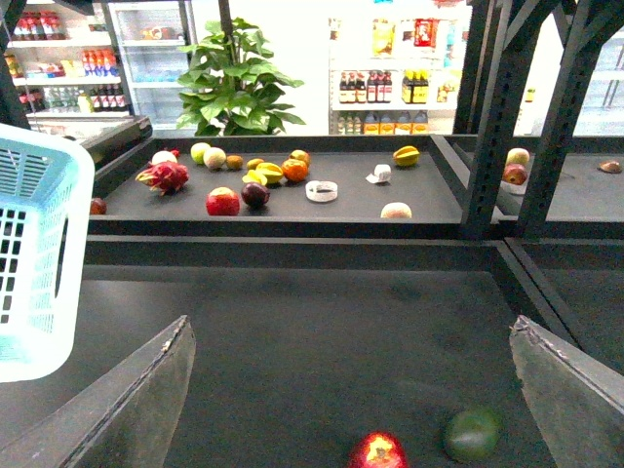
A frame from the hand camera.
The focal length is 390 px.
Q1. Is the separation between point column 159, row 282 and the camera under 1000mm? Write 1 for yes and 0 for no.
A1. 1

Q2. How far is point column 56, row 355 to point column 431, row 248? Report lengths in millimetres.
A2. It comes to 685mm.

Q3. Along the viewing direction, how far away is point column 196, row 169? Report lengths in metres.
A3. The camera is 1.440m from point column 196, row 169.

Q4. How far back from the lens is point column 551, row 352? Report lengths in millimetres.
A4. Its depth is about 82mm.

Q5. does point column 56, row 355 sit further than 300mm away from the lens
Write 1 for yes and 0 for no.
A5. 1

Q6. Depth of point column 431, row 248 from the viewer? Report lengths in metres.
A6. Its depth is about 0.832m.

